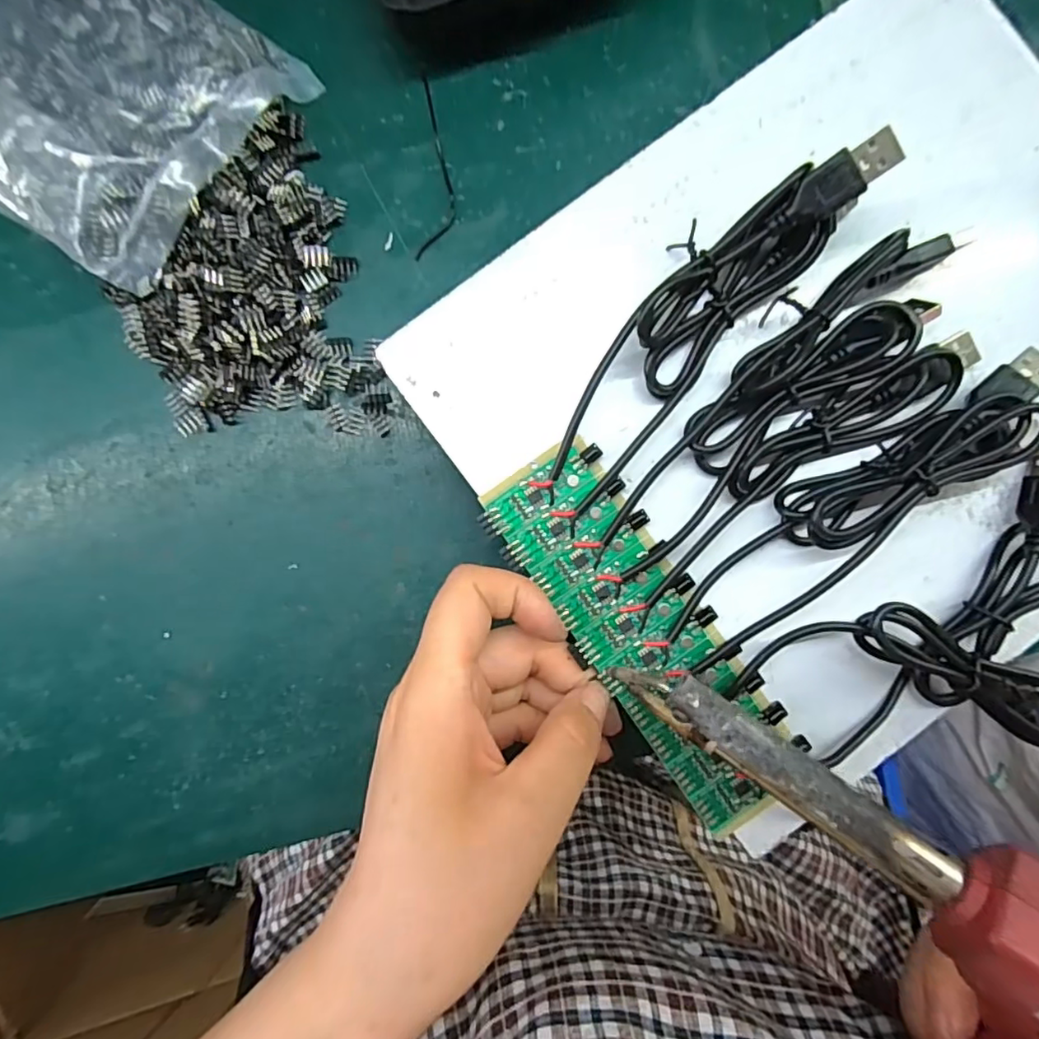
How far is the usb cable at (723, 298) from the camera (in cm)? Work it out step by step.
Opposite edges: (885, 127), (545, 488)
Physical size ≈ 16.0 cm
Size in the image = sqrt((885 - 545)^2 + (488 - 127)^2) = 496 px
Focal length ≈ 580 px
Depth = focal length * physical size / size in the image = 580 * 16.0 / 496 = 18.7 cm
